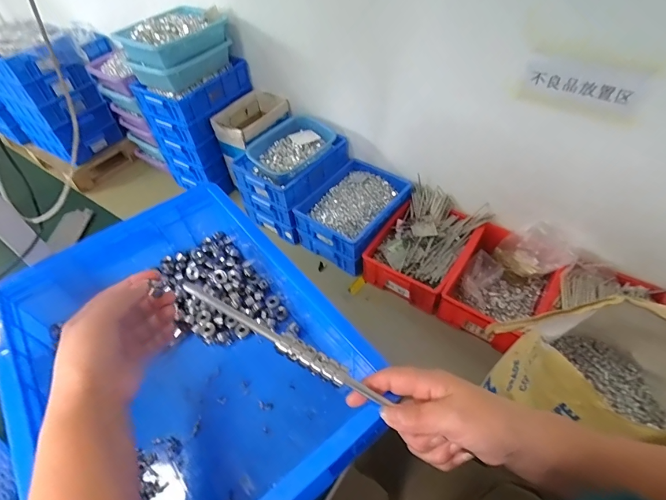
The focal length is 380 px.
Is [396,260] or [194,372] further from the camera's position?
[396,260]

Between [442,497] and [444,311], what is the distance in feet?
2.802

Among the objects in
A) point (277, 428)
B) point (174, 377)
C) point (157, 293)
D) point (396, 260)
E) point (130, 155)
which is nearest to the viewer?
point (157, 293)

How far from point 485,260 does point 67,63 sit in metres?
1.971

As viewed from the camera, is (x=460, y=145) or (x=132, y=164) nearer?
(x=460, y=145)

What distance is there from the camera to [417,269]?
54.32 inches

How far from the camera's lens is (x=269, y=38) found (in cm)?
163.8

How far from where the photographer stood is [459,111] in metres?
1.283

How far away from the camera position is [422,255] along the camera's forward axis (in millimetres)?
1405

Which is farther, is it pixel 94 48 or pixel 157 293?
pixel 94 48

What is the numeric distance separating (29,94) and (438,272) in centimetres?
192.2

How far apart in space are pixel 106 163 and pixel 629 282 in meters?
2.432

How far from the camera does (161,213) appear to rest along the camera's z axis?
0.545 metres

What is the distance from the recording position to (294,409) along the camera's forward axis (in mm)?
438

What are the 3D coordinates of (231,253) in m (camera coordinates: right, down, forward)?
(-0.152, 0.006, 0.567)

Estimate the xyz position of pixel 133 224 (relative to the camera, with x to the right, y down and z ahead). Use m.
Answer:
(-0.284, -0.037, 0.538)

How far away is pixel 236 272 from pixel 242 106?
4.736 feet

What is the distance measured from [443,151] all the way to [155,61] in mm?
1162

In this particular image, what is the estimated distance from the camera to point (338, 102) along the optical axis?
1.657 meters

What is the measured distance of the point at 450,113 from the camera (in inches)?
51.76

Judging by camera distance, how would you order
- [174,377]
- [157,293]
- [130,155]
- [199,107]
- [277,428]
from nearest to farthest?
1. [157,293]
2. [277,428]
3. [174,377]
4. [199,107]
5. [130,155]

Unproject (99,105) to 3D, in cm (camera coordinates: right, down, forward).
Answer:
(-118.2, -73.4, 191.5)

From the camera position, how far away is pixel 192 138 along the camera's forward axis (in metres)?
1.645
